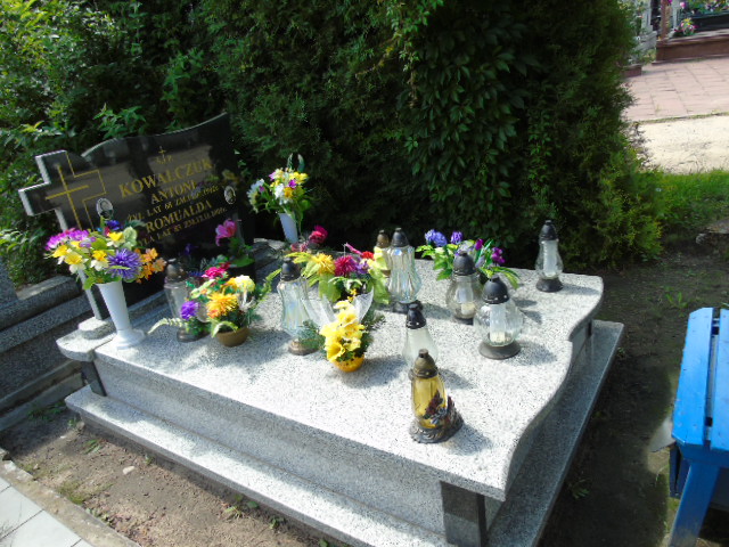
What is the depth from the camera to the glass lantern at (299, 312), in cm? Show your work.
Edge pixels: (284, 260), (305, 354)
Actual span across the view ≈ 35.8 cm
Span in the image = √((305 − 284)² + (354 − 260)²) = 96 px
Focal length ≈ 530 px
Distance = focal length × actual span / span in the image = 530 × 35.8 / 96 = 197.6 cm
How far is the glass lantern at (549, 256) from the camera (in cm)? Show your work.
Edge pixels: (549, 220), (549, 292)
Actual span across the view ≈ 29.3 cm
Span in the image = 292 − 220 = 72 px
Distance = focal length × actual span / span in the image = 530 × 29.3 / 72 = 215.7 cm
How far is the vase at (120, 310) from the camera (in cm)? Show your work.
Edge pixels: (111, 281), (131, 346)
Actual span across the view ≈ 29.1 cm
Span in the image = √((131 − 111)² + (346 − 281)²) = 68 px
Distance = focal length × actual span / span in the image = 530 × 29.1 / 68 = 226.8 cm
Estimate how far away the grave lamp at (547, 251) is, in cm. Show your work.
Edge pixels: (549, 219), (549, 292)
Actual span across the view ≈ 29.5 cm
Span in the image = 292 − 219 = 73 px
Distance = focal length × actual span / span in the image = 530 × 29.5 / 73 = 214.2 cm
